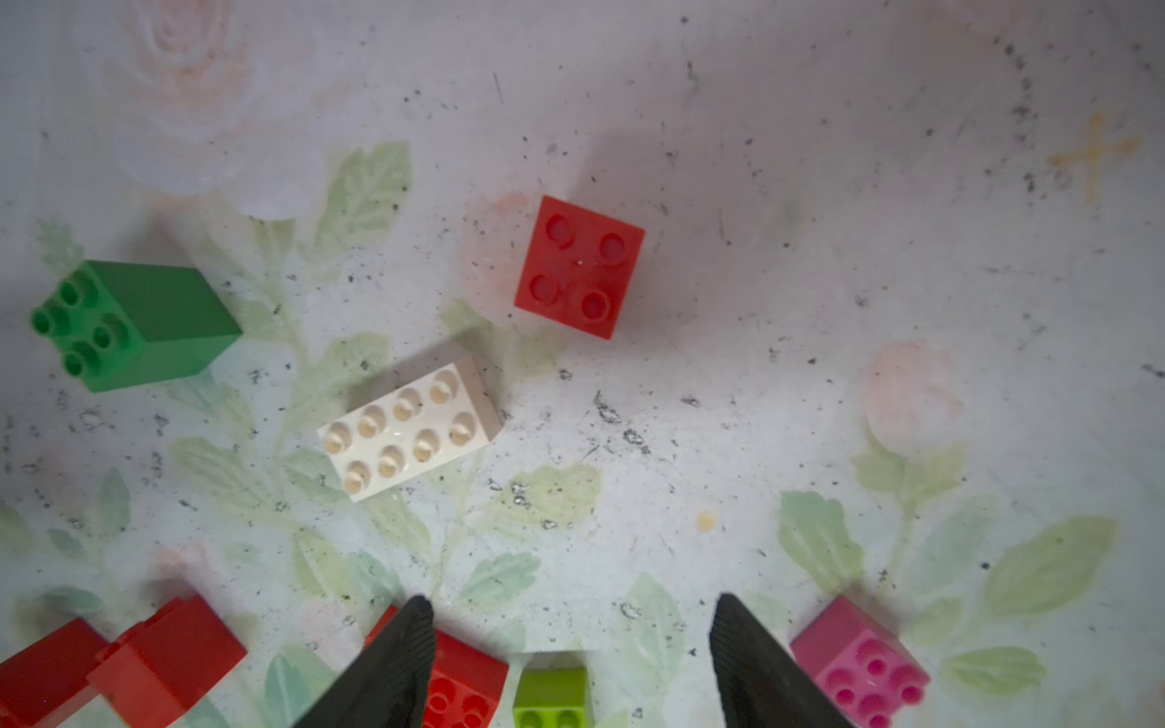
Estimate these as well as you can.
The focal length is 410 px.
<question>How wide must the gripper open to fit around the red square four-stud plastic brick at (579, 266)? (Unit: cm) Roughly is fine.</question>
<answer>The red square four-stud plastic brick at (579, 266): about 3cm.</answer>
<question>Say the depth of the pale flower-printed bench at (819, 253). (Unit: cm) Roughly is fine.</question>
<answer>Maybe 15cm.</answer>
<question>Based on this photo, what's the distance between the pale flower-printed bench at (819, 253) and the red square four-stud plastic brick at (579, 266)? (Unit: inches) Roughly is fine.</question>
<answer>4in</answer>
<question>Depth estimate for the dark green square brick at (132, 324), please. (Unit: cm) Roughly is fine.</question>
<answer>It's 14cm away.</answer>
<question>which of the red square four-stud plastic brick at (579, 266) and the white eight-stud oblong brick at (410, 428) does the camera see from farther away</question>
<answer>The farther one is the white eight-stud oblong brick.</answer>
